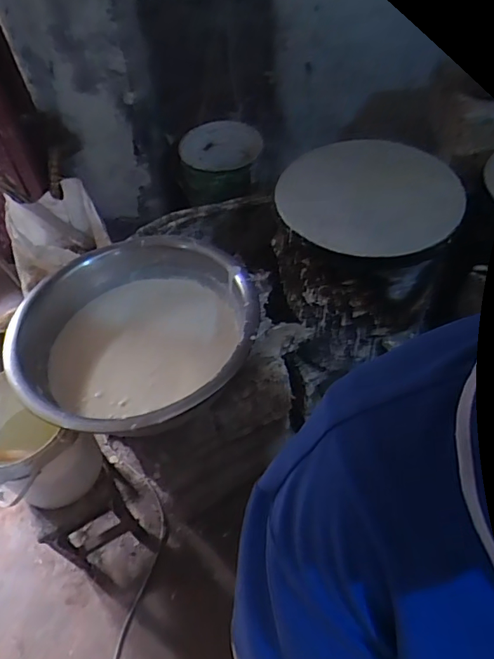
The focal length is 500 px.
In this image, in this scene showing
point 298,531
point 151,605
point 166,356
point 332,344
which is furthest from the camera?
point 151,605

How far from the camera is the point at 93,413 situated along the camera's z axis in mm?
1016

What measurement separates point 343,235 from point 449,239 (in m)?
0.215

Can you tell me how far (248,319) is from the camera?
39.82 inches

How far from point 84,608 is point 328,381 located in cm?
94.9

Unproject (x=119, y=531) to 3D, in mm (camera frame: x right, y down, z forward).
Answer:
(-373, 592, 1474)

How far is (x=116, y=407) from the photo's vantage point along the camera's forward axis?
40.30 inches

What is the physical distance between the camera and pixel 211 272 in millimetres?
1200

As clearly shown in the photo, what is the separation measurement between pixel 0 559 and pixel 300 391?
1.005 metres

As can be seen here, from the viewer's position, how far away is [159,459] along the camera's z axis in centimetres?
115.6

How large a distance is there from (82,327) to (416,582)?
107.8cm

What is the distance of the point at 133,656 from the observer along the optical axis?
1334mm

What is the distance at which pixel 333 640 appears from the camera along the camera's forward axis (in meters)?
0.263

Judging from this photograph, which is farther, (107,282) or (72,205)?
(72,205)

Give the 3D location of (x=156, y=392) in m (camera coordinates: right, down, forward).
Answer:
(-0.190, 0.133, 1.058)

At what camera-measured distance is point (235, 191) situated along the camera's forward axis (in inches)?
75.55

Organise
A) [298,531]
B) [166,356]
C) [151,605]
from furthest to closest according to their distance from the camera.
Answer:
[151,605] → [166,356] → [298,531]

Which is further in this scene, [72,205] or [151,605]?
[72,205]

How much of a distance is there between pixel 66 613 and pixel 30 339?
0.864m

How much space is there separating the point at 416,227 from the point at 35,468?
94.5 cm

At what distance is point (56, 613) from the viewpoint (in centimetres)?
142.7

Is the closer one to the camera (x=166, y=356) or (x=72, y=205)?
(x=166, y=356)

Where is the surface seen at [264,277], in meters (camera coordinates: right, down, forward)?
(0.045, -0.134, 1.302)
